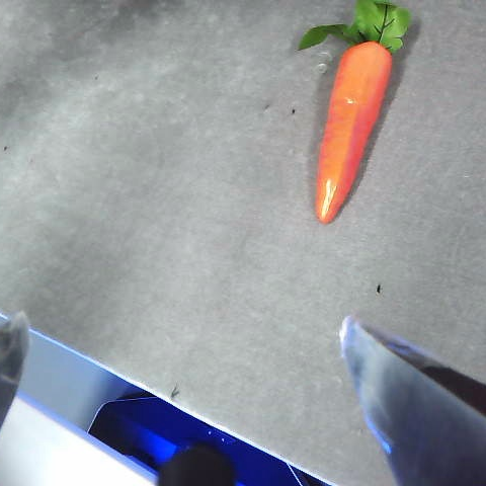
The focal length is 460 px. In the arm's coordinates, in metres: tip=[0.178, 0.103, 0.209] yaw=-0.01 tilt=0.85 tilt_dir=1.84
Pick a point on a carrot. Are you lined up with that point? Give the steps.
Carrot: pixel (380, 24)
Where the gripper would land if lowered straight down: (275, 402)
Offset right in the picture: about 0.105 m
Offset up in the picture: about 0.267 m
Picture right, in the arm's axes = (cos(yaw), sin(yaw)) = (cos(-0.01), sin(-0.01)) = (1.000, -0.010)
Picture up, in the arm's axes = (-sin(yaw), cos(yaw)) = (0.010, 1.000)
Move = offset right * picture right + offset up * picture up = 0.105 * (1.000, -0.010) + 0.267 * (0.010, 1.000) = (0.108, 0.266) m
Target = tip + move = (0.178, 0.103) + (0.108, 0.266) = (0.286, 0.369) m
Distance to move = sqrt(0.108^2 + 0.266^2) = 0.287 m
Lined up (within 0.02 m)? 0.287 >= 0.02, so no
